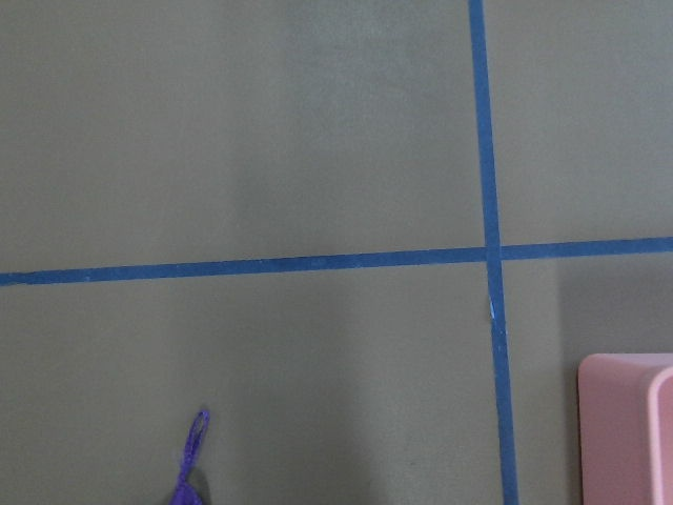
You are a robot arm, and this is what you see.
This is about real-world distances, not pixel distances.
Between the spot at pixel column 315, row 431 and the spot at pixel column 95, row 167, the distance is 9.8 inches.
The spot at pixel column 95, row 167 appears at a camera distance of 14.1 inches.
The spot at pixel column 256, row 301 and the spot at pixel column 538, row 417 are 8.2 inches apart.
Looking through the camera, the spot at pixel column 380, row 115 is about 13.6 inches away.
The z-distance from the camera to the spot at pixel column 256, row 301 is 13.5 inches.
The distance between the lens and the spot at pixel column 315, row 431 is 13.2 inches.
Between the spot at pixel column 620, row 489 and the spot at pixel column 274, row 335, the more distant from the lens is the spot at pixel column 274, row 335.
